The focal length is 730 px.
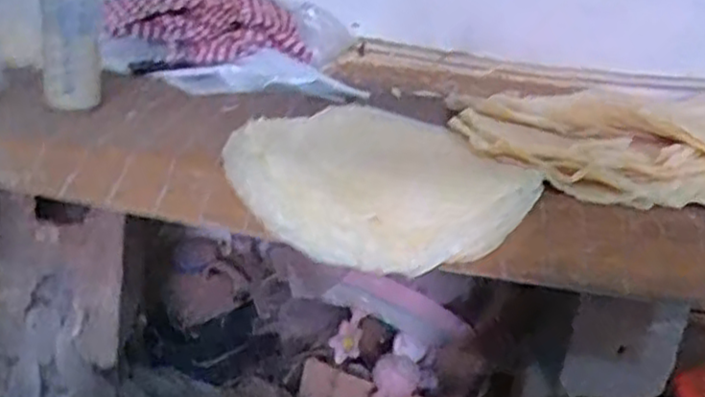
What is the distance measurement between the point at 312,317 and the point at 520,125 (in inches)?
32.50

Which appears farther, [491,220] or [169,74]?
[169,74]

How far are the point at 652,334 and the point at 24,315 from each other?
3.468 ft

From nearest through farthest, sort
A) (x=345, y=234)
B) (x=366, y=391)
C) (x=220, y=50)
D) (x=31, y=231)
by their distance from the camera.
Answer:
(x=345, y=234), (x=31, y=231), (x=220, y=50), (x=366, y=391)

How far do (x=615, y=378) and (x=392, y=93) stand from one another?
0.653 m

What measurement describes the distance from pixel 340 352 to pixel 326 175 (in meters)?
0.627

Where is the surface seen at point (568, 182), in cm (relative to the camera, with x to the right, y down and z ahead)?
(28.0, -2.0, 93.4)

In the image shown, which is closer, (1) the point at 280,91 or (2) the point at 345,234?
(2) the point at 345,234

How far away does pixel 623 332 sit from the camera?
122.1 cm

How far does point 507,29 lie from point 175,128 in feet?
2.833

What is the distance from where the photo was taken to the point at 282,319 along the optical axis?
5.564 feet

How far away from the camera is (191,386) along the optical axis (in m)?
1.668

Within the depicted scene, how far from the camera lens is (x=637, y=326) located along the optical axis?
4.009 feet

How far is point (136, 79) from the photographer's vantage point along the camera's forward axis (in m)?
1.298

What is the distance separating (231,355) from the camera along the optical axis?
168.2 cm

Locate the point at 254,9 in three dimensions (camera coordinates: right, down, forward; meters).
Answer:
(-0.197, -0.381, 1.466)

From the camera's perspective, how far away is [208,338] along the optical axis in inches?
63.44

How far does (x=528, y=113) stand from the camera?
116.9 centimetres

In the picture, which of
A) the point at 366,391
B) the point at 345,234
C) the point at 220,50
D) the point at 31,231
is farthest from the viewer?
the point at 366,391

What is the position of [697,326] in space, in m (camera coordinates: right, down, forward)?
(0.608, 0.225, 1.265)

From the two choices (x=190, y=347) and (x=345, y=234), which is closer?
(x=345, y=234)

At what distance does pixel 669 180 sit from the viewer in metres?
0.968

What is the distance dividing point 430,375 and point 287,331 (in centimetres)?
37.9
